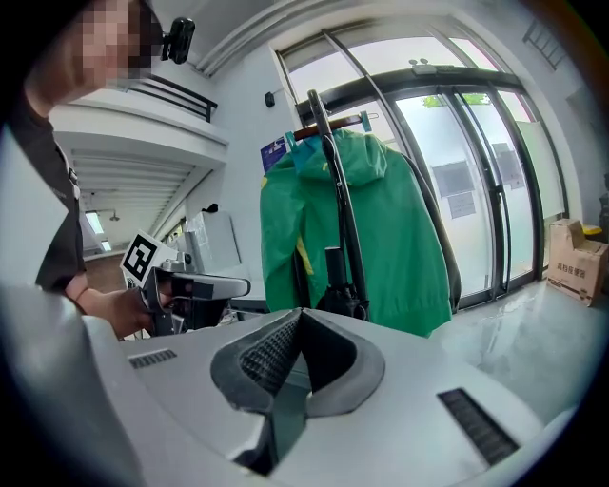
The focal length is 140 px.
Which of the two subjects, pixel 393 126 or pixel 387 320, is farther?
pixel 393 126

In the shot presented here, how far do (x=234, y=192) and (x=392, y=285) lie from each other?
191.9 centimetres

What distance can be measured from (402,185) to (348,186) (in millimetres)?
152

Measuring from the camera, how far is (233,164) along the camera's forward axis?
165.7cm

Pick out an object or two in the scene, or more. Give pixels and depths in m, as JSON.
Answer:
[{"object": "umbrella", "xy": [339, 285], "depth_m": 0.233}]

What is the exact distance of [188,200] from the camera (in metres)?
2.255

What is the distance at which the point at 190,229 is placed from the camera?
5.258 feet

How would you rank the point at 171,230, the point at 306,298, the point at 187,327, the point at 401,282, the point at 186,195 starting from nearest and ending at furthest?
the point at 187,327 → the point at 401,282 → the point at 306,298 → the point at 186,195 → the point at 171,230

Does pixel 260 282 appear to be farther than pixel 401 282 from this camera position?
Yes

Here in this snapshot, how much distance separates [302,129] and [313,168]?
0.472ft

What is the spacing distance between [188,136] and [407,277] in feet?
7.471

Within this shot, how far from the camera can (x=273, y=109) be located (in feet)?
4.347

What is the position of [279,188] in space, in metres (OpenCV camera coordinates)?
(-0.074, -0.150, 0.397)

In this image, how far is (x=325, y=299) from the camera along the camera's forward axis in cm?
23.9

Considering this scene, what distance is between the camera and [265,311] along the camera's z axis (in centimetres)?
110.1

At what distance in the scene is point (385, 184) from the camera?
1.134ft

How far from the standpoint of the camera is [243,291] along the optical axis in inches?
7.47

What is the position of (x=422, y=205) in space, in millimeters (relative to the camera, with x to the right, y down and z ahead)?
(331, -98, 330)
